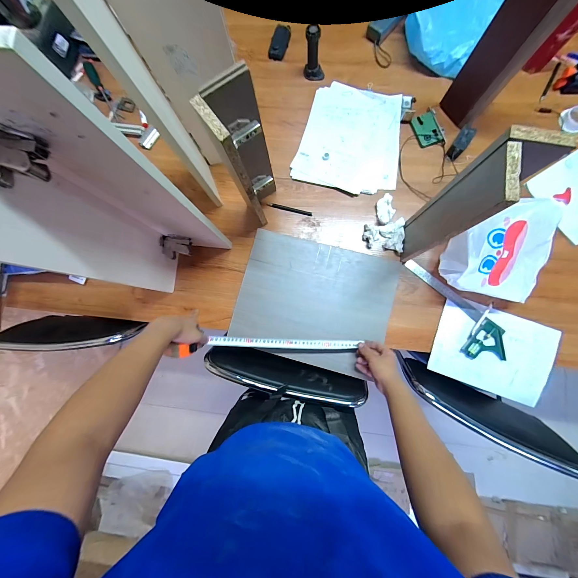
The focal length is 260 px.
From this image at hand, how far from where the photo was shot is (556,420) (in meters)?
1.31

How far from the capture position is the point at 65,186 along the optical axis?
41.8 cm

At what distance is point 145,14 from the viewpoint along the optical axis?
446 mm

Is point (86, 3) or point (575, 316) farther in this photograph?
point (575, 316)

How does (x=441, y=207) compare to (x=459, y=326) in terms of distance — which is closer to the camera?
(x=441, y=207)

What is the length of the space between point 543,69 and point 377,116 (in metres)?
0.48

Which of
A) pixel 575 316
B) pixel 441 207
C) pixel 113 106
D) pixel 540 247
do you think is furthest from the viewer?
pixel 113 106

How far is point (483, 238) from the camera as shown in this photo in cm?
58.1

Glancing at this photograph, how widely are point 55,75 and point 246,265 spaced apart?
536 millimetres

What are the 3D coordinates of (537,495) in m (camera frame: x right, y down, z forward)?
(1.179, 0.982, 1.241)

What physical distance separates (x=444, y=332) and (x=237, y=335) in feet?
1.82

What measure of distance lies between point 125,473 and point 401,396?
1437 millimetres

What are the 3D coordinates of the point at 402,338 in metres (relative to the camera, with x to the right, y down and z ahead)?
(0.300, 0.131, 0.691)

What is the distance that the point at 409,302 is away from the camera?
2.311 ft

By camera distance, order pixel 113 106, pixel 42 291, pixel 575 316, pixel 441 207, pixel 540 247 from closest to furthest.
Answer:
pixel 441 207 → pixel 540 247 → pixel 575 316 → pixel 42 291 → pixel 113 106

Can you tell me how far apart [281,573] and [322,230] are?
0.68m

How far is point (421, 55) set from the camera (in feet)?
2.40

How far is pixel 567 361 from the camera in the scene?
687 millimetres

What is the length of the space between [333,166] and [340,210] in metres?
0.13

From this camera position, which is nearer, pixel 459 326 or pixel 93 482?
pixel 93 482

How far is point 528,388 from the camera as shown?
660 mm

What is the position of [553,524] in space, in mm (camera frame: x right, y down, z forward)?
(1205, 1071, 1190)

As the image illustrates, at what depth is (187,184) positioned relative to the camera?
804mm
